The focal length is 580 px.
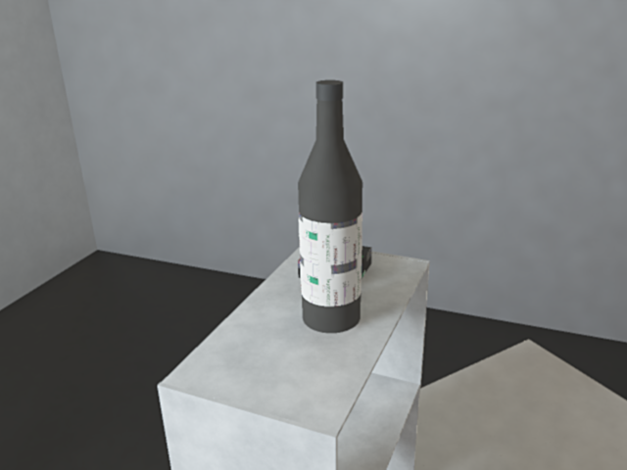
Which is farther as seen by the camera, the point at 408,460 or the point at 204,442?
the point at 408,460

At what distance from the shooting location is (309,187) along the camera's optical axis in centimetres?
65.1

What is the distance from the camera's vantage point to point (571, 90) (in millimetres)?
2651

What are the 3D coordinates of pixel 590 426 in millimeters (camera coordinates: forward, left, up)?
(1213, -587, -406)

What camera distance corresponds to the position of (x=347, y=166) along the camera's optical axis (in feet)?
2.13

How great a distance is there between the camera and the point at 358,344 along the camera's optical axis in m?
0.70

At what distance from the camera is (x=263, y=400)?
612 millimetres

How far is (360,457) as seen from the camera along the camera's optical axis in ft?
2.76

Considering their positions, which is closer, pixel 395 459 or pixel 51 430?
pixel 395 459

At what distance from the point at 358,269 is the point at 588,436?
0.80 meters

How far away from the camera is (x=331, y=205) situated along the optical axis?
2.125 ft

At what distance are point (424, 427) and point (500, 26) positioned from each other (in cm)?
207.8

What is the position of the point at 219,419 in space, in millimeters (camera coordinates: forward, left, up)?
(620, 100, -197)

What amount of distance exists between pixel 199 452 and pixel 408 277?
37.5cm

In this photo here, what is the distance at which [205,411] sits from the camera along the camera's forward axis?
0.62 m

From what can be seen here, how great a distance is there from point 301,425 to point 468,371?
0.91 m

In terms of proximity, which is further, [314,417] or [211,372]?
[211,372]
